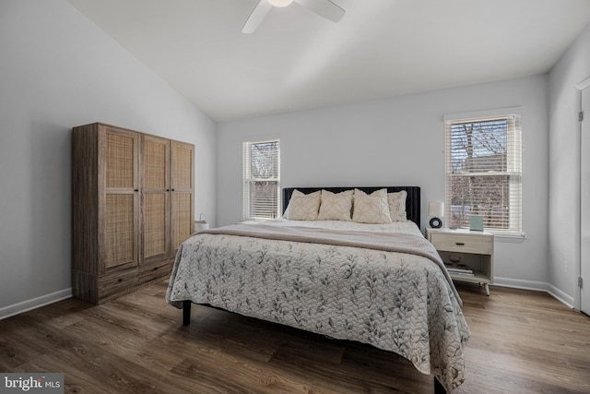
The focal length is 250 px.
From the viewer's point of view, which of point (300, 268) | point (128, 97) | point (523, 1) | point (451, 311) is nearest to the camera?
point (451, 311)

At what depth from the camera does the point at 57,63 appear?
253 centimetres

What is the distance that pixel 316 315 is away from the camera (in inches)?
61.5

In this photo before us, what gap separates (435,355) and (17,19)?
13.7 ft

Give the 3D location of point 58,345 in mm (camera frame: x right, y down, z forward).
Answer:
(-1682, 1056, 1771)

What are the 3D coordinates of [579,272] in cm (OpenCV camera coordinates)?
(262, 70, 230)

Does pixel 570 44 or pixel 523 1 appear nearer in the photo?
pixel 523 1

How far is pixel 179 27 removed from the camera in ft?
8.70

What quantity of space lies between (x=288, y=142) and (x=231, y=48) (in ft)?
5.23

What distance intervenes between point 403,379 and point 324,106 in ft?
11.1

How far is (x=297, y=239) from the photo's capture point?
1.78 meters

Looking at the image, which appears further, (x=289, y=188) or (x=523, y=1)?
(x=289, y=188)

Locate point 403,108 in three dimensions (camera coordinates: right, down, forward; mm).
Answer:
(1460, -1193, 3354)

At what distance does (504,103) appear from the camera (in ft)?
9.50

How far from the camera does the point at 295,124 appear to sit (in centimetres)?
403

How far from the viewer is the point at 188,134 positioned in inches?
161

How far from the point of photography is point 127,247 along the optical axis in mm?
2701

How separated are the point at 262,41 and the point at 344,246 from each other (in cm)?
238

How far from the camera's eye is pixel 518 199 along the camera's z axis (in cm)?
289

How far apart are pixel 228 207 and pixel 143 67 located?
244 centimetres

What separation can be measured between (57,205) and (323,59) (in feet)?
10.6

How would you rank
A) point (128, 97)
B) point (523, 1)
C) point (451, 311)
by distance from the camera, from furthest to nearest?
point (128, 97), point (523, 1), point (451, 311)

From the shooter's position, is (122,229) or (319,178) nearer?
(122,229)
